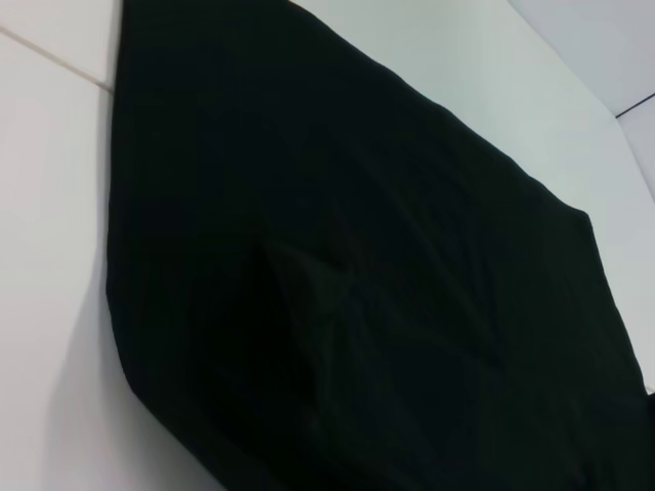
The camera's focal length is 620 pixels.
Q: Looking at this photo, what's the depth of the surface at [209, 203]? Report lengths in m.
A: 0.284
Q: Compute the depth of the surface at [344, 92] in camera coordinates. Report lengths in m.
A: 0.428
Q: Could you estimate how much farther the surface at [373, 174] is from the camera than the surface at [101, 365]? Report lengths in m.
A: 0.186
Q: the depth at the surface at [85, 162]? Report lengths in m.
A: 0.250
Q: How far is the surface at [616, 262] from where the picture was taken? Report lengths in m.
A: 0.698
